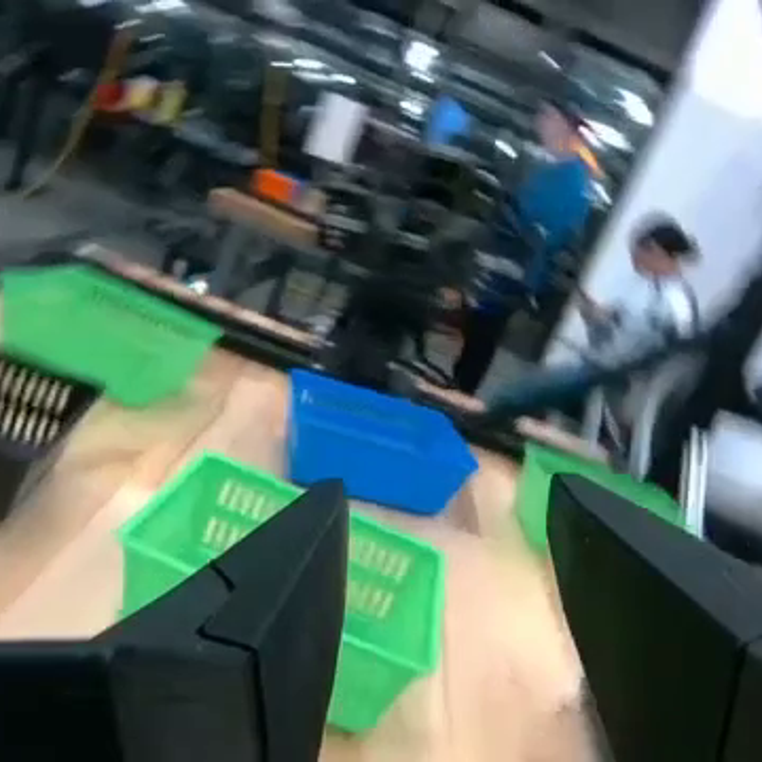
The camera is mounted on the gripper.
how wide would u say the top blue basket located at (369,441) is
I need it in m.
0.150 m
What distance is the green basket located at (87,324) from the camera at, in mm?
523 mm
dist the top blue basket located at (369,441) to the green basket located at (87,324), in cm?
23.3 cm
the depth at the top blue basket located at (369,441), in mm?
527 mm
